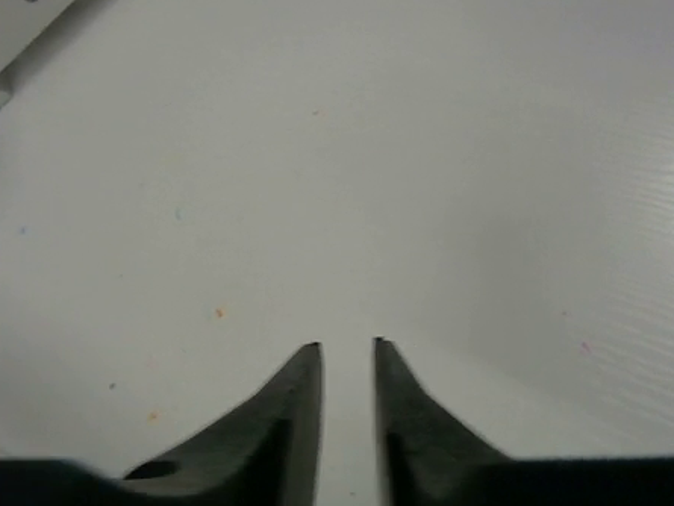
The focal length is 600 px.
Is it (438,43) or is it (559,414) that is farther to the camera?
(438,43)

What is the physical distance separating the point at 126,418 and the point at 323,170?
17.9 cm

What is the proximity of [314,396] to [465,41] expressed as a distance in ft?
0.697

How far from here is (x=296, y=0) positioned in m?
0.335

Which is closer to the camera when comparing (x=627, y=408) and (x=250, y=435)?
(x=250, y=435)

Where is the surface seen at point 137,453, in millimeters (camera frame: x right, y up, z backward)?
(-110, -111, -331)

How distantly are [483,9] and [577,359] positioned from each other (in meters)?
0.166

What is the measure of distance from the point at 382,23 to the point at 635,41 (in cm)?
12.1

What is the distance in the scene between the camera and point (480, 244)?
0.263 metres

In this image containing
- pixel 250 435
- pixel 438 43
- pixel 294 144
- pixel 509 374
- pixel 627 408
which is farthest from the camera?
pixel 294 144

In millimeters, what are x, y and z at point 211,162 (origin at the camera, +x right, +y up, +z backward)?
(-70, 50, -343)

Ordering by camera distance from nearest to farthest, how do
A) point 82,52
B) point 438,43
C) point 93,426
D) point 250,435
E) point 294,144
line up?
point 250,435 → point 438,43 → point 294,144 → point 93,426 → point 82,52

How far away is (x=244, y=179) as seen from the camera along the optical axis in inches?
13.00

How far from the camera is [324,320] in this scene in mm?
292

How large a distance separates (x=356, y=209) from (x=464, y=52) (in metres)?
0.090

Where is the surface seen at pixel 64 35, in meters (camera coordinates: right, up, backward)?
(-0.186, 0.148, -0.422)

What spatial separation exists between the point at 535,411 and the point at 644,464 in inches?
8.80

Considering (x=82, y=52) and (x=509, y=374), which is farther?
(x=82, y=52)

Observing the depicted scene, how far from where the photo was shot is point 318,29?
32.4 cm

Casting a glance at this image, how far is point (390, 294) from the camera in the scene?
27.9 cm

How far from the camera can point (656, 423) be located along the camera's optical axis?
0.219 metres

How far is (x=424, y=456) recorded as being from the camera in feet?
0.253

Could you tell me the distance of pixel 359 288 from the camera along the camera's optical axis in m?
0.287
